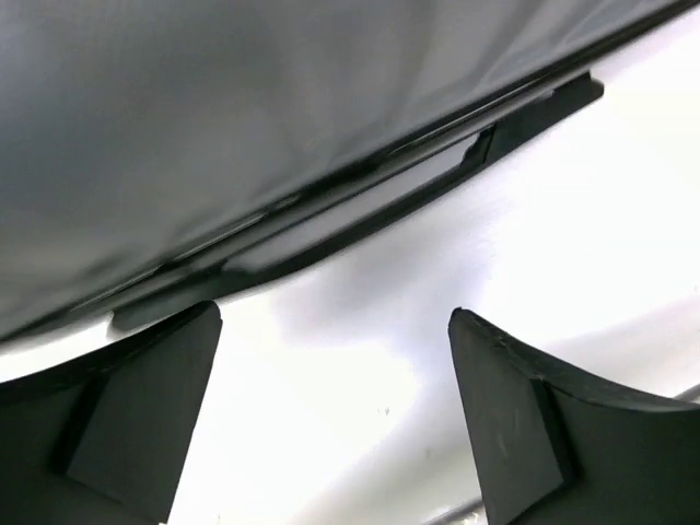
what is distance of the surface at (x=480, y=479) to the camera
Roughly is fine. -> 0.12m.
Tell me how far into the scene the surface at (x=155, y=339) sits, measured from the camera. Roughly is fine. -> 0.11m from the camera.
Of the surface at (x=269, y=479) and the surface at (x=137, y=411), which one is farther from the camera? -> The surface at (x=269, y=479), by depth.
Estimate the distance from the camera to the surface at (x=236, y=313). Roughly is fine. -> The camera is 0.26m from the surface at (x=236, y=313).
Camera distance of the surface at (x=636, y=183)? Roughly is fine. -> It's 0.27m away.
